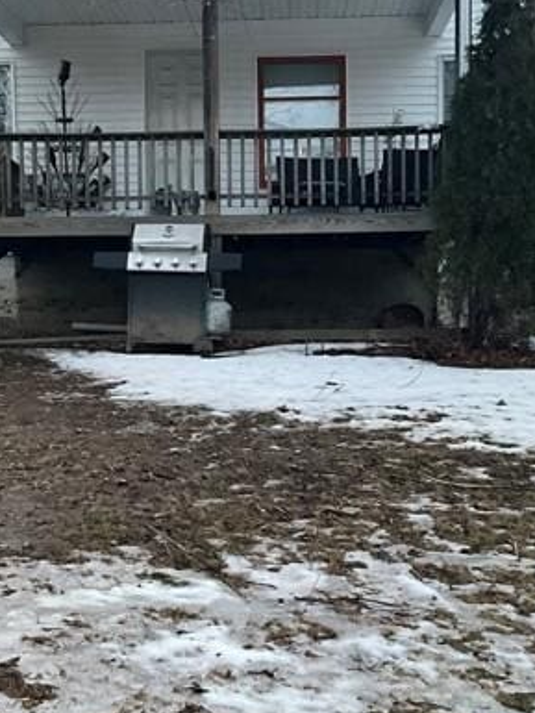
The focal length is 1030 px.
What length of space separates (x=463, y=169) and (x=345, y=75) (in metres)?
3.85

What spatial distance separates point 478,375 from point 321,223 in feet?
8.65

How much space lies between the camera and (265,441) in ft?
20.6

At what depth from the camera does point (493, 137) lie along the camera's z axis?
940 centimetres

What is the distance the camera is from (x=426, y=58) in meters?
12.8

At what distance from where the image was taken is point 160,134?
34.1 feet

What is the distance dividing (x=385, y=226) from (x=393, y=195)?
478mm

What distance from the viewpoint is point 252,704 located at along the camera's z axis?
111 inches

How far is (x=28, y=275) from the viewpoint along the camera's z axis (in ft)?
41.2

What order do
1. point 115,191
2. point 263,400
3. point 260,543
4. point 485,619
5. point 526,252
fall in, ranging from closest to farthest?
point 485,619, point 260,543, point 263,400, point 526,252, point 115,191

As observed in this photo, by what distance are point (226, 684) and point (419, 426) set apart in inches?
156

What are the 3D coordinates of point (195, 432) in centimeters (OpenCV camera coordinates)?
(-46, 48, 651)

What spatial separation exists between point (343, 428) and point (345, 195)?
4.73 m

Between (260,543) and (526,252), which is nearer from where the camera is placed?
(260,543)

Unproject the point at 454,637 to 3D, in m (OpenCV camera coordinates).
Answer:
(0.60, 0.91, 3.34)

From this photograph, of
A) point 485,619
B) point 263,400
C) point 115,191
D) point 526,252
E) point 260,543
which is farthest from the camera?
point 115,191

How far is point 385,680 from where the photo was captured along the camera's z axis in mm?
3007

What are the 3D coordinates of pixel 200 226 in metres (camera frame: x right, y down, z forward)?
(-0.65, -1.27, 10.08)

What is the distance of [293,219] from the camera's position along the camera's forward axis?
33.9ft

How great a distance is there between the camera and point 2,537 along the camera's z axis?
429 centimetres

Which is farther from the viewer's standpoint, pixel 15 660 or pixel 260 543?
pixel 260 543

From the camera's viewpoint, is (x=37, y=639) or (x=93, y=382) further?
(x=93, y=382)

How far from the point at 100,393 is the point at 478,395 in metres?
2.84
